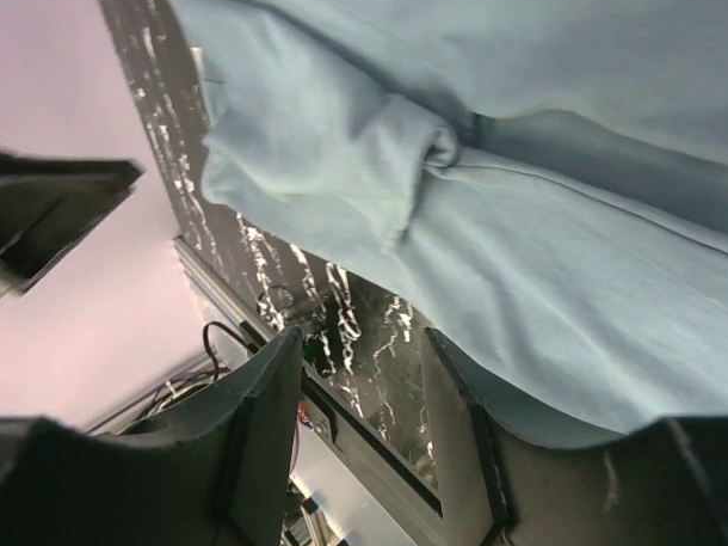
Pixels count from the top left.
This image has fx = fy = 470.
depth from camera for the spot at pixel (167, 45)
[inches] 15.6 inches
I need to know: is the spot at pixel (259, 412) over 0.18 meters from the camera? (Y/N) N
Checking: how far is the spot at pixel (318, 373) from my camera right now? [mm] 518 millimeters
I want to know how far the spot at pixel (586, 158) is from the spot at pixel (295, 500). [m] 1.040 meters
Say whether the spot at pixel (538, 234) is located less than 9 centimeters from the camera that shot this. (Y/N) N
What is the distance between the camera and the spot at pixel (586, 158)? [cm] 16.4 centimeters
